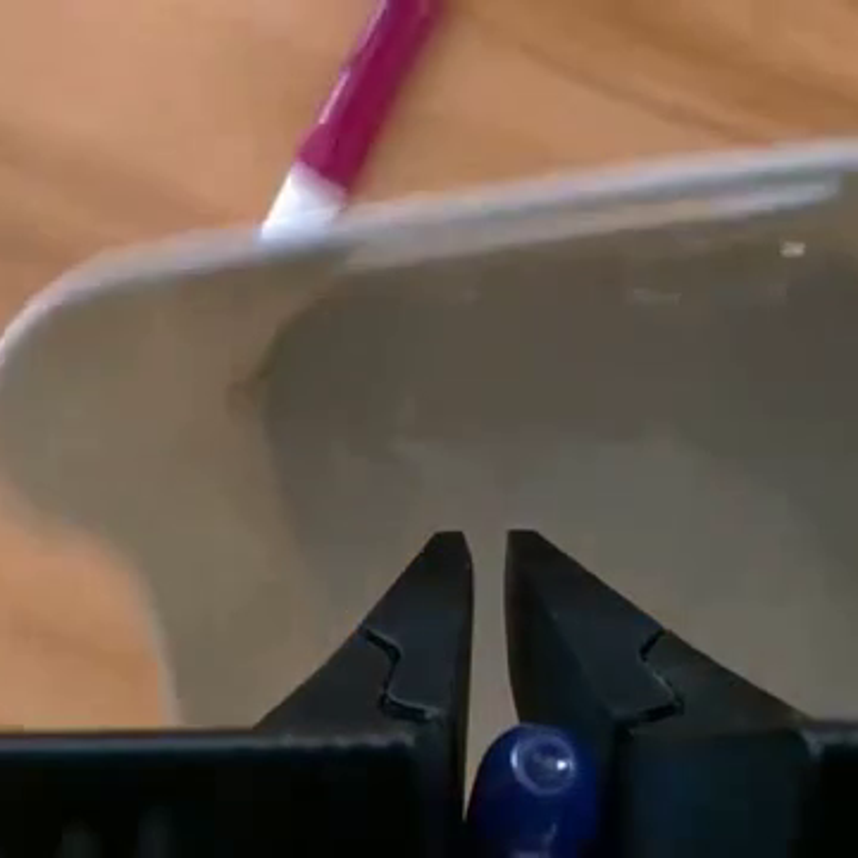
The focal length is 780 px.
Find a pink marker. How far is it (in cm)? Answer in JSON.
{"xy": [339, 141], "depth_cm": 15.0}
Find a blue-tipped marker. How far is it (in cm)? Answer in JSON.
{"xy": [535, 799], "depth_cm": 6.4}
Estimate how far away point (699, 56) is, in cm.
13.9
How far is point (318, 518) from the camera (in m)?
0.171
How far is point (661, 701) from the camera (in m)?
0.062
